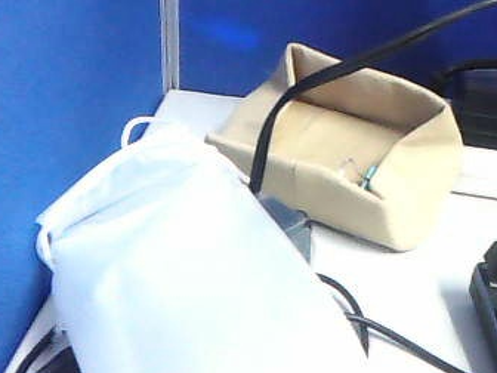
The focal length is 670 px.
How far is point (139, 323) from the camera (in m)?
0.253
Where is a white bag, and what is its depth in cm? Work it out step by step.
Pixel: (219, 357)
Endpoints: (82, 368), (344, 318)
Apparent size = sqrt((344 - 82)^2 + (368 - 318)^2) = 267 px
Real size: about 9.6 cm
Distance = focal length * real size / apparent size = 670 * 9.6 / 267 = 24.1 cm
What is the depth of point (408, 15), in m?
0.530
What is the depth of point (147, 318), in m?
0.255
